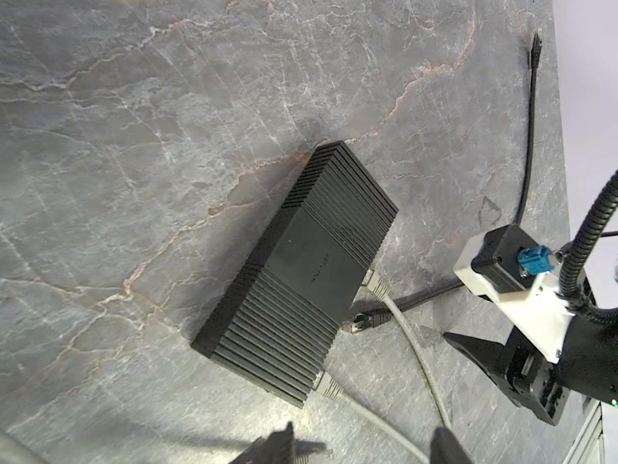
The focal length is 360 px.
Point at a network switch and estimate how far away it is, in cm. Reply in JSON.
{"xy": [308, 271], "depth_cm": 21.3}
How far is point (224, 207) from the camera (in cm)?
20.5
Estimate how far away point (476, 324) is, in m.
0.382
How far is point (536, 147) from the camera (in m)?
0.469
